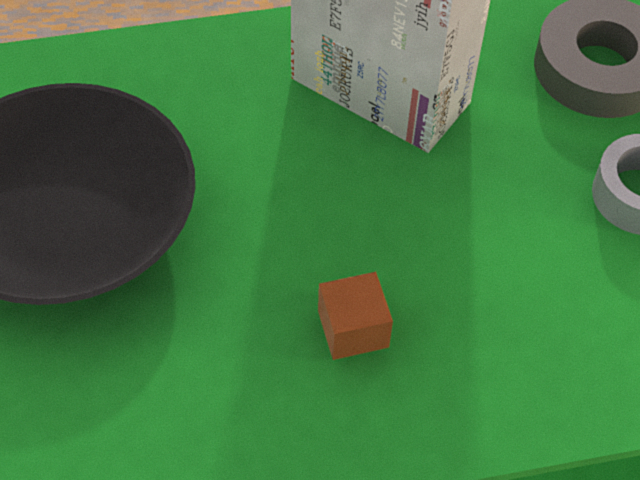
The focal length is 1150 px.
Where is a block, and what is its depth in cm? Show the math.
Pixel: (354, 315)
Edges: (347, 278), (363, 352)
Apparent size = sqrt((363 - 347)^2 + (352 - 278)^2) = 76 px
Actual size: about 3.4 cm
Depth = focal length * actual size / apparent size = 1150 * 3.4 / 76 = 51.4 cm
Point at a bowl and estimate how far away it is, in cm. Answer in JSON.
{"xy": [86, 191], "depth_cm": 55.6}
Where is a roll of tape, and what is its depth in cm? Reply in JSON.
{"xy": [583, 74], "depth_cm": 58.4}
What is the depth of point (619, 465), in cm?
67.3
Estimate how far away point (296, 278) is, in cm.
53.5
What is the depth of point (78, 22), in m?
2.30
